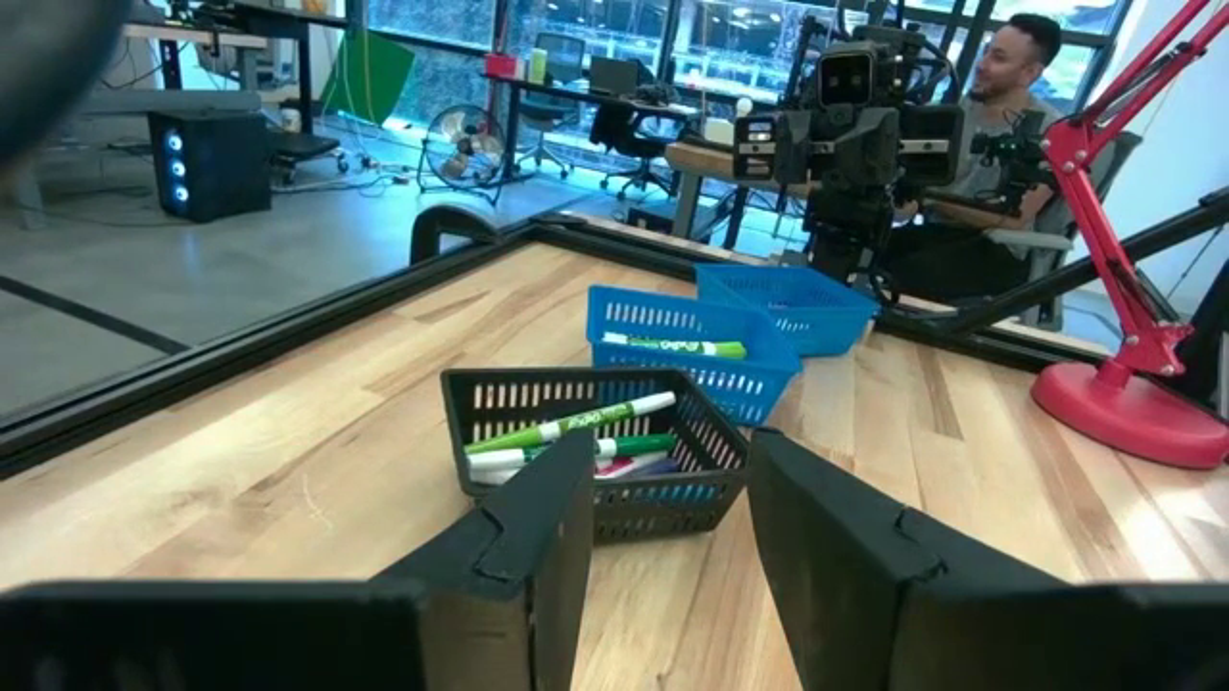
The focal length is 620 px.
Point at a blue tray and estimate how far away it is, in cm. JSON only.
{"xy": [744, 384], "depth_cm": 43.6}
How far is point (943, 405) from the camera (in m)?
0.55
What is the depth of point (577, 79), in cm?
402.6
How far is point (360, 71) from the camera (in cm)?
475.3
